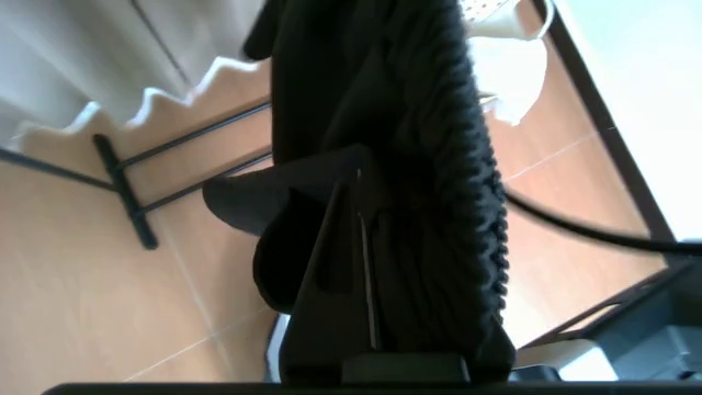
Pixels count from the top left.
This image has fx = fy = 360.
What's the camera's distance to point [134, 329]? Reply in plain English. 1069 millimetres or so.
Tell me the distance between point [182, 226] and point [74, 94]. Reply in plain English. roughly 477 millimetres
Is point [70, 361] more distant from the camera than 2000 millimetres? Nope.
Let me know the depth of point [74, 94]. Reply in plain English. Looks like 999 millimetres.
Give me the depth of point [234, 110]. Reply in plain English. Close to 1230 millimetres.
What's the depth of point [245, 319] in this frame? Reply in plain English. About 1133 millimetres.
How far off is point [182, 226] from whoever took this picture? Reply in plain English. 1150 millimetres from the camera.
